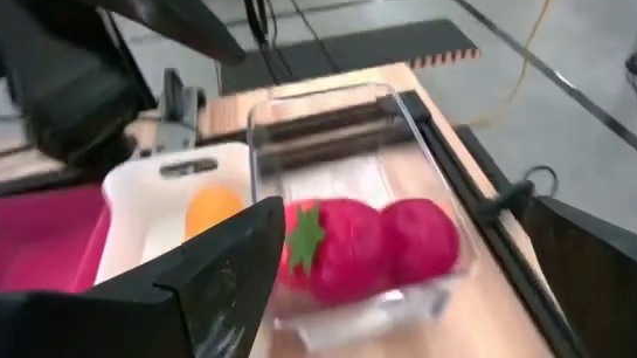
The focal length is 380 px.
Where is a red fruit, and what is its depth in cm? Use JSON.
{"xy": [420, 229], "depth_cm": 26.6}
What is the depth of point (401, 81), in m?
0.593
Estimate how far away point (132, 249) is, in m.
0.364
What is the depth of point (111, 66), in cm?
35.6
